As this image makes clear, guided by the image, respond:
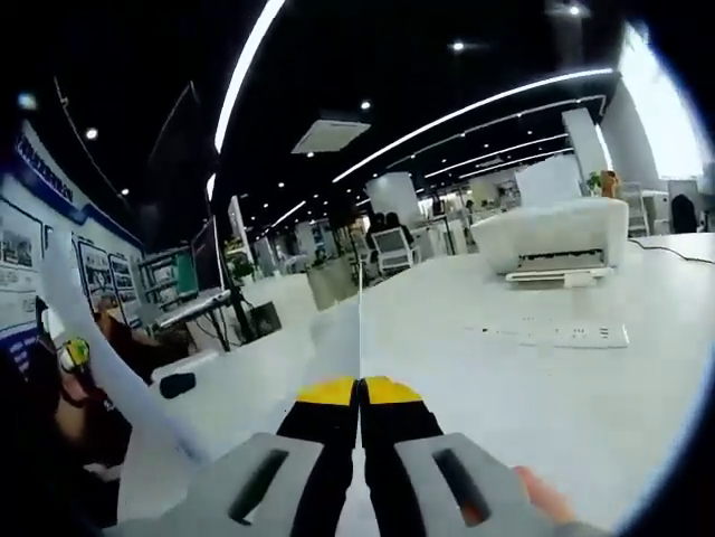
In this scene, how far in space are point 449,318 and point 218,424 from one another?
436 mm

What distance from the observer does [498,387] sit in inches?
7.91

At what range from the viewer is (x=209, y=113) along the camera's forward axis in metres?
1.820

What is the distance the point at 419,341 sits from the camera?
36.7cm

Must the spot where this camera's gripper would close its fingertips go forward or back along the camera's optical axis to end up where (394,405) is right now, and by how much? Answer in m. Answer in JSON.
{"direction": "back", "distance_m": 0.043}

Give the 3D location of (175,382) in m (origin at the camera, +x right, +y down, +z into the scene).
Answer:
(-0.391, 0.237, 0.350)

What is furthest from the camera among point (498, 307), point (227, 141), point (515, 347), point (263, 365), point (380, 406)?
point (227, 141)

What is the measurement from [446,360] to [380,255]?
2848 mm

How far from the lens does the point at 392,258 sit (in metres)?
3.054

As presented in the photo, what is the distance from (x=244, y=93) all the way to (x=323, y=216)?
361.9 cm

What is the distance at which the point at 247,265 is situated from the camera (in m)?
2.949

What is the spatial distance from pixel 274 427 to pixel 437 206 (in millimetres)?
3450

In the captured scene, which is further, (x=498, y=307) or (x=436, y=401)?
(x=498, y=307)

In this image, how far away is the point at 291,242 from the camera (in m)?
5.170

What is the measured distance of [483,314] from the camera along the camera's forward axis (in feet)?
1.238

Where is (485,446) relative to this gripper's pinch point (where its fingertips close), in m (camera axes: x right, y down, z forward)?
(0.098, 0.095, 0.009)

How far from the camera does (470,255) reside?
861 millimetres

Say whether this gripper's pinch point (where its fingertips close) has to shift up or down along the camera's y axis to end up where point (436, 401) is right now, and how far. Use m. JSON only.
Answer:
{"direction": "down", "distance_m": 0.088}

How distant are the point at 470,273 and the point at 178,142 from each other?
104.7cm

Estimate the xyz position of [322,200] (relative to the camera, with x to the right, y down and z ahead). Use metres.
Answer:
(-0.833, -1.646, 5.280)

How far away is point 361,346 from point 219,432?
0.287m

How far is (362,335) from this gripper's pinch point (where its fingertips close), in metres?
0.346

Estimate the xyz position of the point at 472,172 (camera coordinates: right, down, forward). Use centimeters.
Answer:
(290.3, -251.2, 512.6)

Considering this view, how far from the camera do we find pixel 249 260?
3170mm

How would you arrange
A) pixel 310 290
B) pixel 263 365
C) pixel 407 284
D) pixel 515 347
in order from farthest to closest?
pixel 310 290
pixel 407 284
pixel 263 365
pixel 515 347

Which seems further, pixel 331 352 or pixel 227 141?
pixel 227 141

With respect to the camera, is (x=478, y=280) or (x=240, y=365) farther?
(x=478, y=280)
